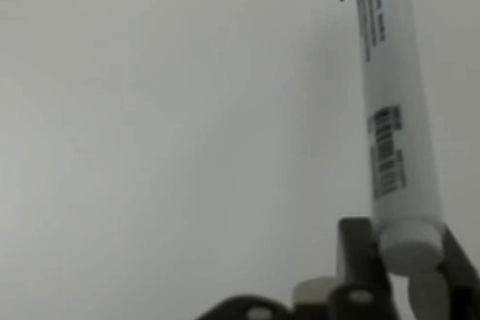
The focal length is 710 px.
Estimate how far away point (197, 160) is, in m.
0.347
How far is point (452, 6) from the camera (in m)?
0.329
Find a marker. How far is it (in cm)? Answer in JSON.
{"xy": [408, 228], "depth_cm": 14.9}
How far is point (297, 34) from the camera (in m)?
0.332
